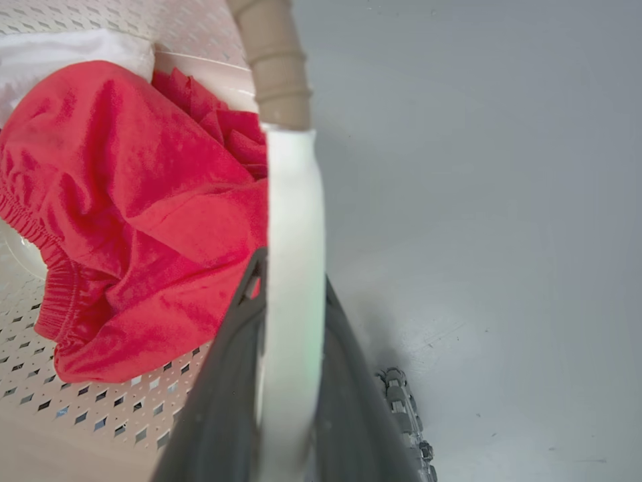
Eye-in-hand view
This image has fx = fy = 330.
Between the floor at (387, 314) and the spot at (502, 345), what's the distance? Round it. -> 17 centimeters
Are the camera and the floor at (387, 314) separated by more than 100 centimeters? Return a boolean. -> False
What's the camera depth reading for the spot at (634, 83)? Round it. -> Depth: 43 centimeters.
does the spot at (440, 124) sit further than 19 centimeters away from the lens
Return a boolean. -> True
Which is nearer to us in this shot, the spot at (459, 407) or the spot at (410, 120)? -> The spot at (410, 120), I think.
At what distance from the camera does the spot at (535, 172) appear? Round it. -> Roughly 46 centimeters.
